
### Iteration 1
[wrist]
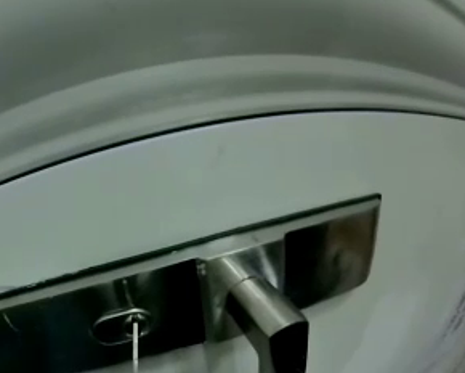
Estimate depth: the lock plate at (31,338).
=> approximately 0.082 m
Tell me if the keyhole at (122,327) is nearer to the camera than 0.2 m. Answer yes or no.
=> yes
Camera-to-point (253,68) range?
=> approximately 0.140 m

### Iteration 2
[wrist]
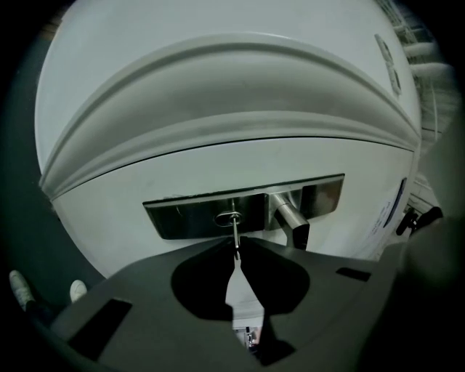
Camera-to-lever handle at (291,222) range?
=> approximately 0.112 m
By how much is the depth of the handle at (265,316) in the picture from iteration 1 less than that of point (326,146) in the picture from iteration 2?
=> 0.026 m
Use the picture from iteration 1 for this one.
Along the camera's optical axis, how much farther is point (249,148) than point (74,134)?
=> approximately 0.043 m
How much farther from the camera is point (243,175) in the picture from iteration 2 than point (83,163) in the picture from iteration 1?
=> 0.029 m
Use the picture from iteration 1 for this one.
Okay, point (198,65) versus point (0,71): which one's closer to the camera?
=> point (0,71)
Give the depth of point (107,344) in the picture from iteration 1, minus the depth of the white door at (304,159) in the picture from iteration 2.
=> -0.028 m
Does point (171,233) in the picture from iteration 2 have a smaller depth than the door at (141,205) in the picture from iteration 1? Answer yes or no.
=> no
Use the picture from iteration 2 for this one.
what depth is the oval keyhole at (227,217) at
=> approximately 0.137 m
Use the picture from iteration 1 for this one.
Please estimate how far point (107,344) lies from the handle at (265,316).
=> approximately 0.089 m
